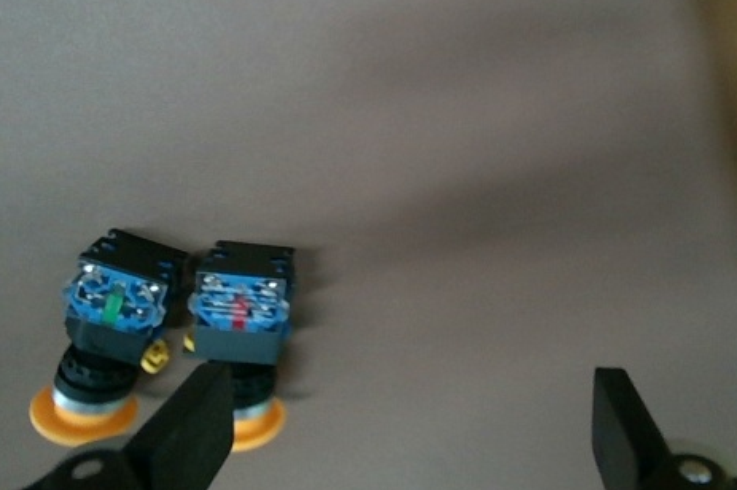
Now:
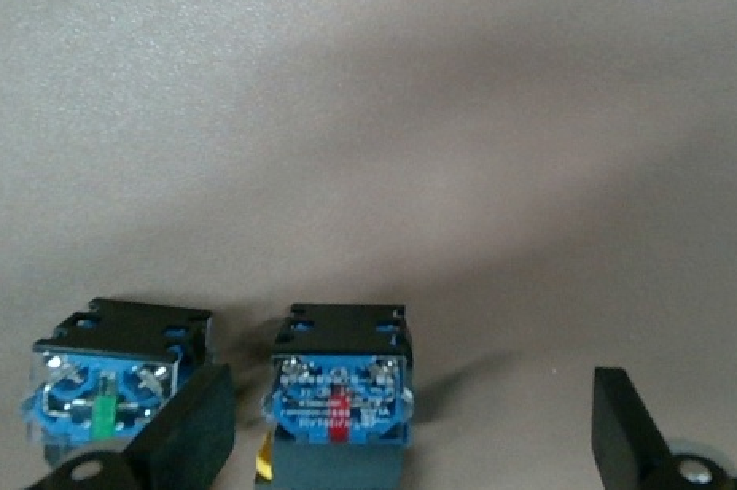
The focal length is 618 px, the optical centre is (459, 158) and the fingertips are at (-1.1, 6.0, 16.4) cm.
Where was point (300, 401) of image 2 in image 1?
[214, 302]
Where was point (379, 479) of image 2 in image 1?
[263, 356]
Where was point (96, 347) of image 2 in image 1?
[115, 264]
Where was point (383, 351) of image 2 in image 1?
[272, 275]
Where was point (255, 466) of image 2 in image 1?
[183, 342]
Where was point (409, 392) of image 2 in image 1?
[286, 302]
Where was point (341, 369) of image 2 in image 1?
[242, 284]
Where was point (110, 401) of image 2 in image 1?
[118, 299]
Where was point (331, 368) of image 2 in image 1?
[236, 283]
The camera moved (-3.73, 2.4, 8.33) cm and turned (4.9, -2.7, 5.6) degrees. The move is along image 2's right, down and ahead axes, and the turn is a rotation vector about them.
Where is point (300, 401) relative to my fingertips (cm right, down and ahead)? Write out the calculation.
Same point in image 1: (214, 302)
Lens distortion: small
With the camera's turn undone = (214, 302) rotated by (-4.9, 2.7, -5.6) degrees = (259, 378)
Shift in x = 259 - 300 = -41 px
Pixels from centre = 259 - 459 = -200 px
Depth = (focal length × move right - pixels from centre × move ahead) / shift = (618 × (-3.73) - (-200) × 8.33) / (-41) = (-2305.14 - (-1666)) / (-41) = -639.14 / (-41) = 15.6 cm
Right of the camera = (x - centre x) × depth / focal length = (300 - 459) × 15.6 / 618 = -4.0 cm
Down from the camera = (y - centre y) × depth / focal length = (401 - 158) × 15.6 / 618 = 6.1 cm
Offset = (right, down, depth) - fingertips = (-4.0, 6.1, 15.6) - (-1.1, 6.0, 16.4) = (-2.9, 0.1, -0.8) cm
Between the fingers? maybe
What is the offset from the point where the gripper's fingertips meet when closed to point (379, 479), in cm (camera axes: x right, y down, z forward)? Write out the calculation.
Same point in image 1: (263, 356)
Lens distortion: small
With the camera's turn undone = (263, 356) rotated by (-4.9, 2.7, -5.6) degrees = (312, 430)
Shift in x = 312 - 379 = -67 px
Pixels from centre = 312 - 459 = -147 px
Depth = (focal length × move right - pixels from centre × move ahead) / shift = (618 × (-3.73) - (-147) × 8.33) / (-67) = (-2305.14 - (-1224.51)) / (-67) = -1080.63 / (-67) = 16.1 cm
Right of the camera = (x - centre x) × depth / focal length = (379 - 459) × 16.1 / 618 = -2.1 cm
Down from the camera = (y - centre y) × depth / focal length = (479 - 158) × 16.1 / 618 = 8.4 cm
Offset = (right, down, depth) - fingertips = (-2.1, 8.4, 16.1) - (-1.1, 6.0, 16.4) = (-1.0, 2.4, -0.3) cm
Between the fingers? no
